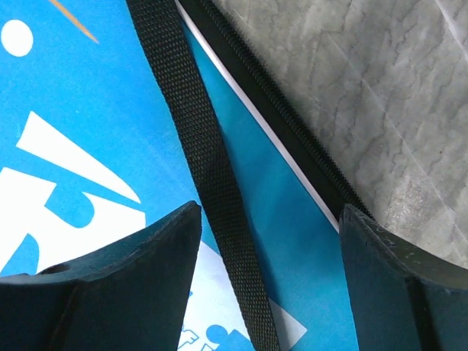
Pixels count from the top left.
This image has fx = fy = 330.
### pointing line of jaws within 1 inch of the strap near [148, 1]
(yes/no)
No.

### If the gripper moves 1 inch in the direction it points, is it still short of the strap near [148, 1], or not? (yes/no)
Yes.

